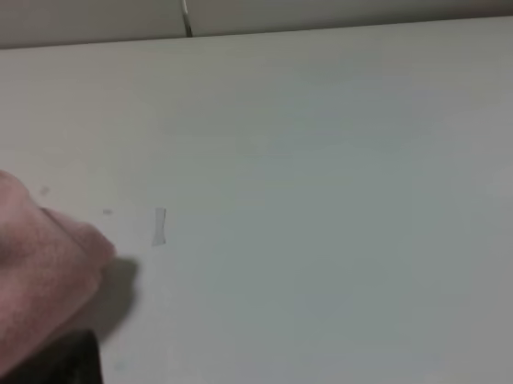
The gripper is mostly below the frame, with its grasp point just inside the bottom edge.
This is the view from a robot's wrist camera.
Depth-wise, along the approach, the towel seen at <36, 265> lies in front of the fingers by 21cm.
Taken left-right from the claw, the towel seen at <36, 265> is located 16cm to the left.
